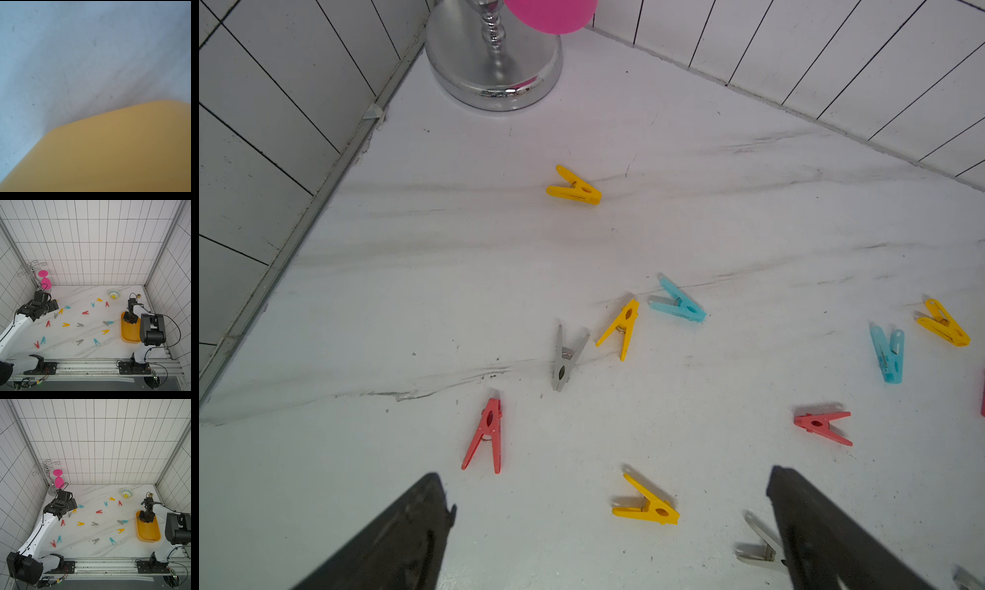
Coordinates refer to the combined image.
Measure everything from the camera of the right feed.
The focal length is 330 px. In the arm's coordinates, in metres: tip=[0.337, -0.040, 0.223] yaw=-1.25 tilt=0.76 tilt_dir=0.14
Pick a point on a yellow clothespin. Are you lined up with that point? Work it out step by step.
Yellow clothespin: at (651, 504)
Spot straight below the gripper: (559, 423)
Error right in the picture ≈ 0.079 m
Error up in the picture ≈ -0.061 m
Picture right, in the arm's axes = (cos(yaw), sin(yaw)) = (cos(-1.25), sin(-1.25)) = (0.315, -0.949)
Picture up, in the arm's axes = (-sin(yaw), cos(yaw)) = (0.949, 0.315)
Move = error right × picture right + error up × picture up = 0.079 × (0.315, -0.949) + (-0.061) × (0.949, 0.315) = (-0.033, -0.094) m
Target = tip + move = (0.337, -0.040) + (-0.033, -0.094) = (0.304, -0.134) m
Distance to move = √((-0.033)² + (-0.094)²) = 0.100 m
Lined up (within 0.02 m)? 0.100 ≥ 0.02, so no
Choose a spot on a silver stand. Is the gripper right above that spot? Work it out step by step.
Silver stand: at (493, 77)
Spot straight below the gripper: (559, 423)
Error right in the picture ≈ -0.080 m
Error up in the picture ≈ 0.332 m
Picture right, in the arm's axes = (cos(yaw), sin(yaw)) = (cos(-1.25), sin(-1.25)) = (0.315, -0.949)
Picture up, in the arm's axes = (-sin(yaw), cos(yaw)) = (0.949, 0.315)
Move = error right × picture right + error up × picture up = -0.080 × (0.315, -0.949) + 0.332 × (0.949, 0.315) = (0.290, 0.180) m
Target = tip + move = (0.337, -0.040) + (0.290, 0.180) = (0.627, 0.140) m
Distance to move = √(0.290² + 0.180²) = 0.341 m
Lined up (within 0.02 m)? 0.341 ≥ 0.02, so no
